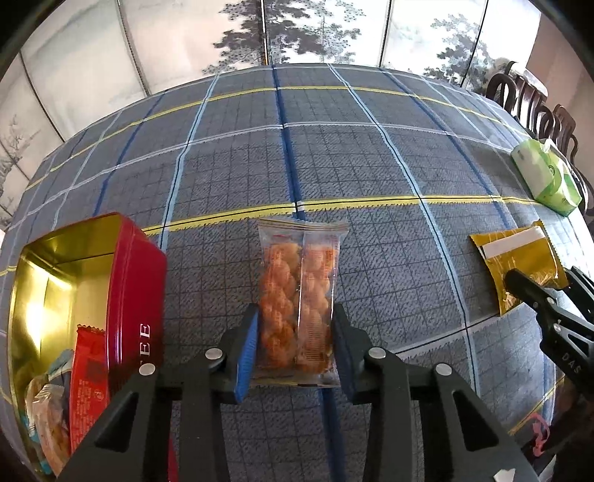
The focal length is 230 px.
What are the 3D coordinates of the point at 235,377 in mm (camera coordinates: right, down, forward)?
(-20, 41, 65)

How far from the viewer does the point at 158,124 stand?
0.233 metres

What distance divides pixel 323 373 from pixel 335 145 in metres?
0.183

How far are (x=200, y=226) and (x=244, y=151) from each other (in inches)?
3.29

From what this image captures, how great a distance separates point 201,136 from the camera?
20.6 centimetres

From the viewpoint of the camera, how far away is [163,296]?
0.129m

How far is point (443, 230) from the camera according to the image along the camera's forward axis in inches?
5.98

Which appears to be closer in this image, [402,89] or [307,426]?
[307,426]

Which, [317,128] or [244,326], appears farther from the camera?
[317,128]

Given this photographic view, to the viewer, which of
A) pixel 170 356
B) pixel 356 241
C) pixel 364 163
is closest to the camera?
pixel 170 356

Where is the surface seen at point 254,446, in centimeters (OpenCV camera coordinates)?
(-2.3, 10.8, 9.1)

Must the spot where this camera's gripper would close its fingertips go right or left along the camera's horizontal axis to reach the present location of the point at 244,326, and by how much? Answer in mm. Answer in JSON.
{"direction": "left", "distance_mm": 21}

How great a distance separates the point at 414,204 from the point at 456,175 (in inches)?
3.20

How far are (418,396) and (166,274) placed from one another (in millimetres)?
157

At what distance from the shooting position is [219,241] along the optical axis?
0.148 metres

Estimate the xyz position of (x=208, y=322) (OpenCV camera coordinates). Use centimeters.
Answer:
(-5.2, 4.2, 12.4)

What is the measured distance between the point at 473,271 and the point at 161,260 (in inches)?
8.88

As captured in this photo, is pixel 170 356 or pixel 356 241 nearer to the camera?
pixel 170 356

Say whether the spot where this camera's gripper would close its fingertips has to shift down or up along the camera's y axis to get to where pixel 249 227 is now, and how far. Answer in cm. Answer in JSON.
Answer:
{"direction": "up", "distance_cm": 5.2}

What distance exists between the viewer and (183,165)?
18.6 cm

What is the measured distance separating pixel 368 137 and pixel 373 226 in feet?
0.360

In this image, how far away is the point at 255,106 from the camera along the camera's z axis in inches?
9.09

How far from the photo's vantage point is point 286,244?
0.354 feet

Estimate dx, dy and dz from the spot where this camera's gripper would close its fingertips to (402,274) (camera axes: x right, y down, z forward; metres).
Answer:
(0.069, -0.020, 0.006)

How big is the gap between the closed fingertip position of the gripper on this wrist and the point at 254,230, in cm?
6.0

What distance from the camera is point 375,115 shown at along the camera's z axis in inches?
8.76

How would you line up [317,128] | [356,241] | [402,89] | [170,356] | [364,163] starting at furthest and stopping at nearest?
[402,89] > [317,128] > [364,163] > [356,241] > [170,356]
